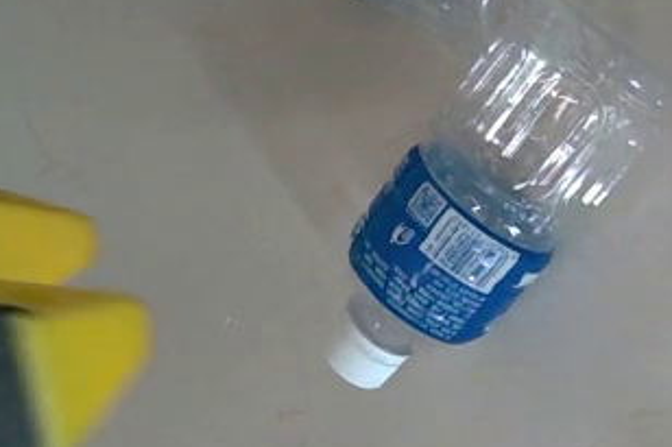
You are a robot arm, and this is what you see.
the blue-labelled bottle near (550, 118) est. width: 6.3 cm.
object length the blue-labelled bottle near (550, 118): 15.9 cm.
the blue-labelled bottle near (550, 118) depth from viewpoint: 28.2 cm.
